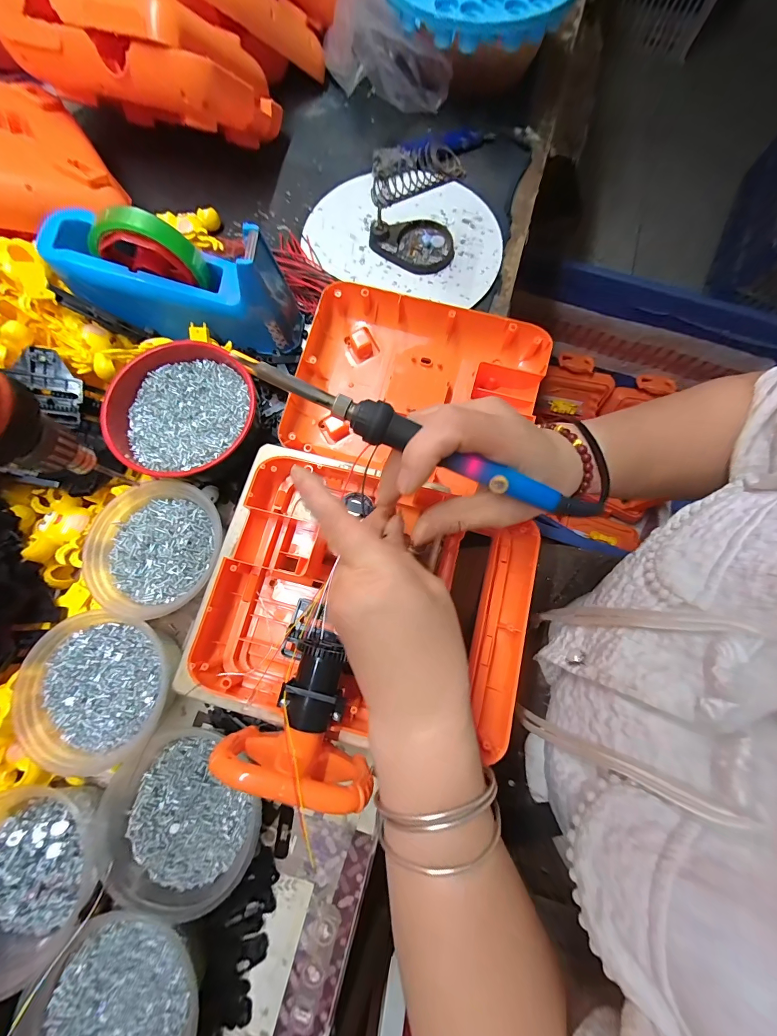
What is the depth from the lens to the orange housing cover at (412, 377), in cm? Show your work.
Edges: (298, 364), (532, 417)
Actual size across the view ≈ 23.7 cm
Apparent size = √((532 - 298)² + (417 - 364)²) = 240 px
Focal length ≈ 350 px
Depth = focal length · actual size / apparent size = 350 · 23.7 / 240 = 34.6 cm
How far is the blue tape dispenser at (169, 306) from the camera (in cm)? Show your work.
Edges: (36, 249), (293, 297)
Actual size across the view ≈ 23.8 cm
Apparent size = √((293 - 36)² + (297 - 249)²) = 261 px
Depth = focal length · actual size / apparent size = 350 · 23.8 / 261 = 31.9 cm
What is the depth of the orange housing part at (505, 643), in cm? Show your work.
Edges: (520, 525), (484, 764)
Actual size across the view ≈ 17.8 cm
Apparent size = √((520 - 484)² + (764 - 525)²) = 242 px
Depth = focal length · actual size / apparent size = 350 · 17.8 / 242 = 25.7 cm
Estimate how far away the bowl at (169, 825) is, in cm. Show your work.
Edges: (178, 730), (178, 924)
Actual size across the view ≈ 14.7 cm
Apparent size = 924 - 730 = 194 px
Depth = focal length · actual size / apparent size = 350 · 14.7 / 194 = 26.5 cm
